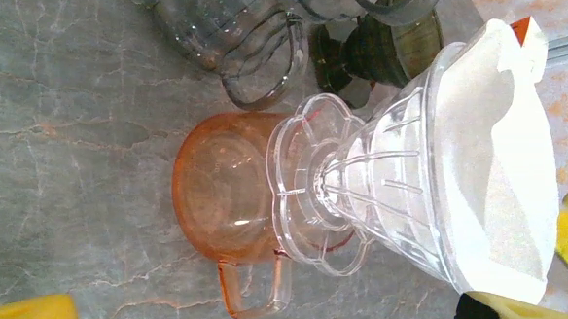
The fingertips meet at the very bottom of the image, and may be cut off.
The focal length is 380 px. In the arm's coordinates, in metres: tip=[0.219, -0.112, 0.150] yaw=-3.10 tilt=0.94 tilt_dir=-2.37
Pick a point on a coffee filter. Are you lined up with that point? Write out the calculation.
Coffee filter: pixel (493, 160)
Where the gripper would land if lowered vertically: (67, 264)
Error right in the image ≈ 0.064 m
Error up in the image ≈ 0.038 m
Image right, in the arm's axes = (cos(yaw), sin(yaw)) = (cos(-3.10), sin(-3.10)) = (-0.999, -0.042)
Image up, in the arm's axes = (-sin(yaw), cos(yaw)) = (0.042, -0.999)
Move = error right × image right + error up × image up = 0.064 × (-0.999, -0.042) + 0.038 × (0.042, -0.999) = (-0.062, -0.041) m
Target = tip + move = (0.219, -0.112) + (-0.062, -0.041) = (0.157, -0.153) m
Length of the move = √((-0.062)² + (-0.041)²) = 0.074 m
Lined up (within 0.02 m)? 0.074 ≥ 0.02, so no
